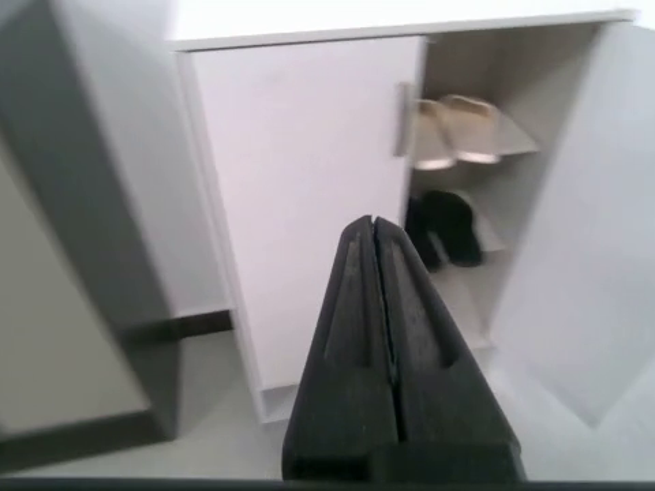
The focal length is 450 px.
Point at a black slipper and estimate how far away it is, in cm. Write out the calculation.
Location: (449, 216)
Edges: (436, 235), (474, 220)
Size in the image = sqrt((474 - 436)^2 + (235 - 220)^2) = 41 px
Physical size ≈ 7.6 cm
Depth = focal length * physical size / size in the image = 450 * 7.6 / 41 = 83.4 cm
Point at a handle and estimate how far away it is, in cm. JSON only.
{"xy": [403, 89], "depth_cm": 48.8}
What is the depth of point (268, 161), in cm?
51.1
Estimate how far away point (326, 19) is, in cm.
44.3
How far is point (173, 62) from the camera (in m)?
0.414
